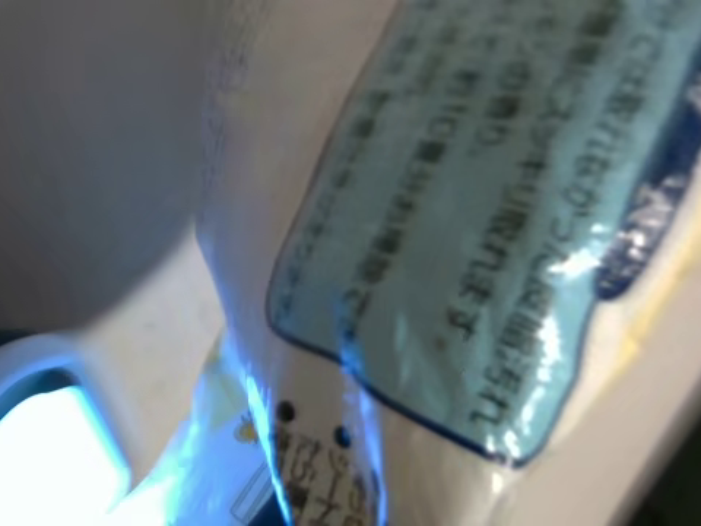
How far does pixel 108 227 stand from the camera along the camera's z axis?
16.7cm

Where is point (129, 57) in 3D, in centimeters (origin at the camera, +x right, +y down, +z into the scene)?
(-6.8, -6.4, 14.7)

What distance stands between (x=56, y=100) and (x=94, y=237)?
46 mm

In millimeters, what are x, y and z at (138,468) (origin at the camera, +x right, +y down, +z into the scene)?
(-70, 68, 158)

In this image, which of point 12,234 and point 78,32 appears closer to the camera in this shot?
point 78,32

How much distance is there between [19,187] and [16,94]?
0.098 feet

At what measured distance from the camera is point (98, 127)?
0.154 m

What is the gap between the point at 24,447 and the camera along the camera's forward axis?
11.1cm

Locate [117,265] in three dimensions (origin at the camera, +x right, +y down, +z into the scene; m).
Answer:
(-0.084, 0.001, 0.172)

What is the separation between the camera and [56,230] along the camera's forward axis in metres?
0.164

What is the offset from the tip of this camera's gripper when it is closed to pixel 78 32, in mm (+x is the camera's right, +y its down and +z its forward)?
(-83, -103, 47)

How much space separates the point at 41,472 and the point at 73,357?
0.029m

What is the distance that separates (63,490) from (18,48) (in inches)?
4.99

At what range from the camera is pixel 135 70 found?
149mm

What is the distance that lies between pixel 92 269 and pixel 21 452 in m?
0.075

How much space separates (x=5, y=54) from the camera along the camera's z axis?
0.466 ft

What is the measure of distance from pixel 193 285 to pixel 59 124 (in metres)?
0.069

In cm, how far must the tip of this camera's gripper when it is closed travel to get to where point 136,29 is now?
13.4

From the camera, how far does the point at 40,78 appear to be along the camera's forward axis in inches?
5.74

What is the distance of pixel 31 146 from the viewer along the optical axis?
0.502 ft

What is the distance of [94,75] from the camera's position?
0.147m
